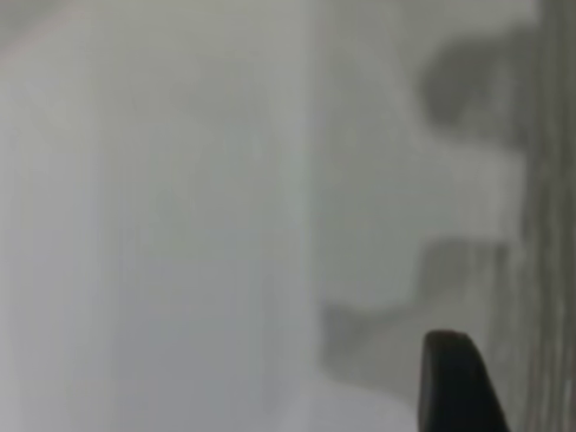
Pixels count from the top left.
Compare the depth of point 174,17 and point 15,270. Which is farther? Point 15,270
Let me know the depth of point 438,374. About 11 cm
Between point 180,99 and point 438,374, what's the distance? About 15 cm
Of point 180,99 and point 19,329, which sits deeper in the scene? Point 19,329
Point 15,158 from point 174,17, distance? About 8 cm
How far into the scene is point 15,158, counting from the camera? About 25 cm
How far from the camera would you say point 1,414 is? About 28 cm
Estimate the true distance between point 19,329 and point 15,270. About 2 cm
